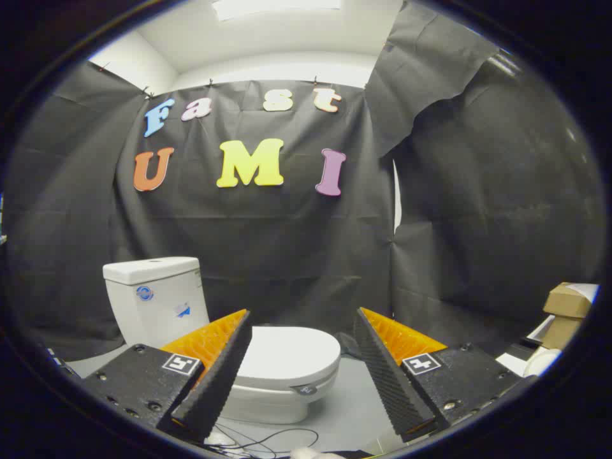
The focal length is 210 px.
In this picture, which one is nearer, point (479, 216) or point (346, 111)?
point (479, 216)

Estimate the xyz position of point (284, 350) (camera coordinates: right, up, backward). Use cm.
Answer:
(-6.2, -40.5, -49.5)

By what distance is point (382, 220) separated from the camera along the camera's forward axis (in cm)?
110.3

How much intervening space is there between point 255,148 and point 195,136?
0.451 metres

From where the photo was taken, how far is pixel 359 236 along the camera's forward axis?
115.6 cm

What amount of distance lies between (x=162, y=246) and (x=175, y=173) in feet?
1.730

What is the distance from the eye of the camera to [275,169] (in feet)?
3.627

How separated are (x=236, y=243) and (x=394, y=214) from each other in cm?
91.8

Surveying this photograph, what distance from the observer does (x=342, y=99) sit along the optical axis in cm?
115.6

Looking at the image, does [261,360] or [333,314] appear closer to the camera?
[261,360]

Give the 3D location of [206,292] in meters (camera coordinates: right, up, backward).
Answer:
(-0.619, -0.452, -1.117)

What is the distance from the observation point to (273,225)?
113.4cm

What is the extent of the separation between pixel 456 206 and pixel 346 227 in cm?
68.6

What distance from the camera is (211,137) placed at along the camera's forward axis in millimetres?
1061

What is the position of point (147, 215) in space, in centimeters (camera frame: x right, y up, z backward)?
(-100.8, 11.0, -101.3)

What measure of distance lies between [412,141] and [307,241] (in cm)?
82.7

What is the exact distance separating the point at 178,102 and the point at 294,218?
138.1cm

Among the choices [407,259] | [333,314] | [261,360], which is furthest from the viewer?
[333,314]

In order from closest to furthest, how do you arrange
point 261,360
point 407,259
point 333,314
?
point 261,360 → point 407,259 → point 333,314

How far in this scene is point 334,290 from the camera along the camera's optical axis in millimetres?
1172

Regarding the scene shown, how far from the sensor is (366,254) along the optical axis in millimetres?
1140

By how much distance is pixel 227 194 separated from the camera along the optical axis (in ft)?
3.579

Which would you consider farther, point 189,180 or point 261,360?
point 189,180
